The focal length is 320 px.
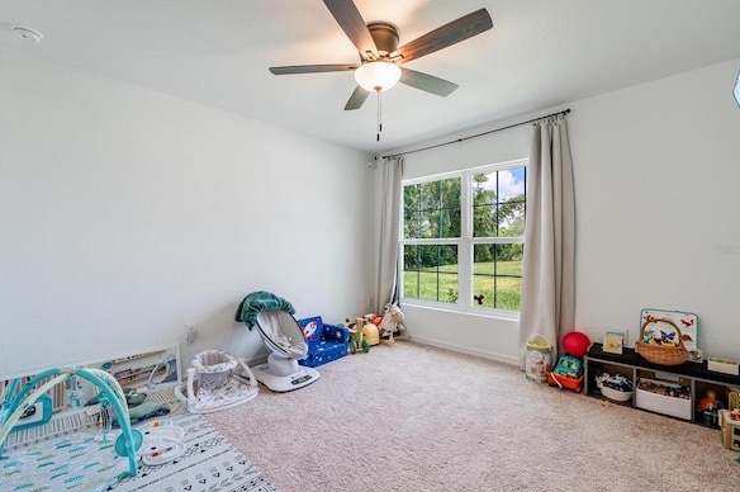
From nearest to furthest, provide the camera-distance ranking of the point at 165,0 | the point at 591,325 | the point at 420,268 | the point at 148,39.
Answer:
1. the point at 165,0
2. the point at 148,39
3. the point at 591,325
4. the point at 420,268

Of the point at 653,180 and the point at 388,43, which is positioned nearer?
the point at 388,43

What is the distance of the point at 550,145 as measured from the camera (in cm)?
309

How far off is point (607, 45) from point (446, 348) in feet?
10.2

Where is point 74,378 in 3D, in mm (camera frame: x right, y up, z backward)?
(-2207, -986, -2259)

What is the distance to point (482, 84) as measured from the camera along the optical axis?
2.65m

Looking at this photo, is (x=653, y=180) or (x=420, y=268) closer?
(x=653, y=180)

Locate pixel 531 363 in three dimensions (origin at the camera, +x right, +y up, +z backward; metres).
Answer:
(1.44, -1.06, -2.93)

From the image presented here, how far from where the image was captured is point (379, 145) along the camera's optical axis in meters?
4.21

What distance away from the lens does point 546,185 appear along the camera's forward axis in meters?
3.06

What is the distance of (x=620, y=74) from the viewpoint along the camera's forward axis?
2532 mm

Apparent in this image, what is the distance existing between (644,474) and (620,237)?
5.89 feet

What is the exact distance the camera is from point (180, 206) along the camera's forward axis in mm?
2773

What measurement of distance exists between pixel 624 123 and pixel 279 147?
3.21 m

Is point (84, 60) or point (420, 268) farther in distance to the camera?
point (420, 268)

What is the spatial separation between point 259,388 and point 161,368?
837 millimetres

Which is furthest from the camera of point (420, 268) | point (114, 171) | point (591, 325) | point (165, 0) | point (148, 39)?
point (420, 268)

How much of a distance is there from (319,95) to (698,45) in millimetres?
2633

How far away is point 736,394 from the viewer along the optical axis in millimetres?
2187

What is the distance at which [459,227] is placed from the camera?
388 centimetres

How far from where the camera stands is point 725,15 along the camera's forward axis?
6.26 feet

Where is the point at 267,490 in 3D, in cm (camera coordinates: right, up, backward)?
(-52, -123, -157)

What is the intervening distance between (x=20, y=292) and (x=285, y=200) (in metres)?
2.23
